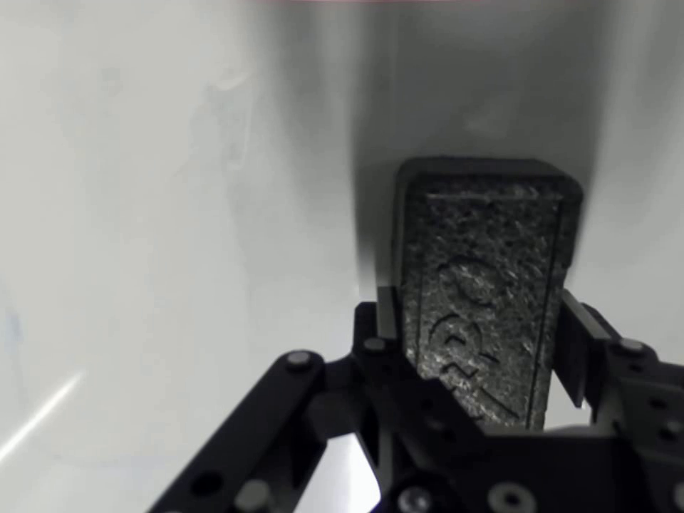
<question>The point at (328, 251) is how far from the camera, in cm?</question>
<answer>16.3 centimetres</answer>
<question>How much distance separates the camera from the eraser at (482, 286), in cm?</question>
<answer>13.7 centimetres</answer>
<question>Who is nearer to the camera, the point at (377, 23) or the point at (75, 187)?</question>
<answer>The point at (377, 23)</answer>
